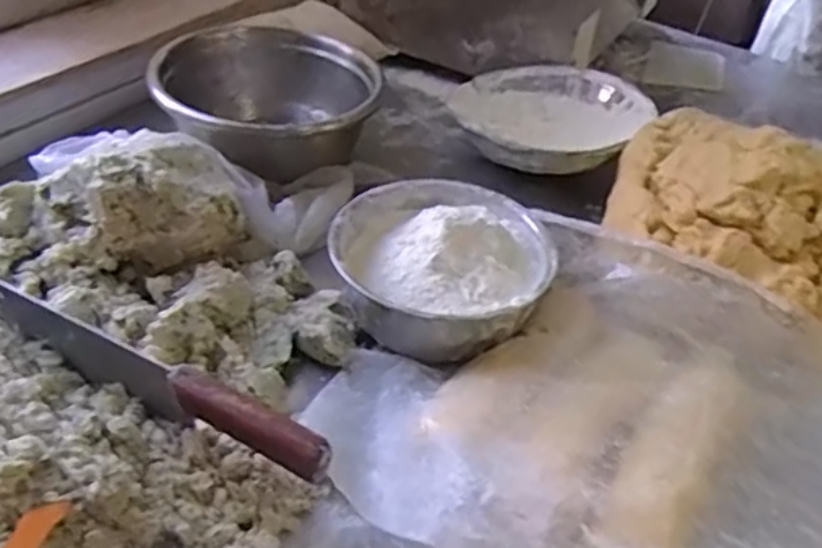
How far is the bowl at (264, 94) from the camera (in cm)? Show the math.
Edge pixels: (146, 85), (383, 85)
Physical span ≈ 26.5 cm
Apparent span = 383 − 146 = 237 px
Focal length ≈ 790 px
Distance = focal length × physical span ÷ apparent span = 790 × 26.5 ÷ 237 = 88.3 cm
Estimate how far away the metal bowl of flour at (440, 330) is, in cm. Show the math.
Edge pixels: (327, 255), (557, 255)
Physical span ≈ 20.3 cm
Apparent span = 557 − 327 = 230 px
Distance = focal length × physical span ÷ apparent span = 790 × 20.3 ÷ 230 = 69.7 cm
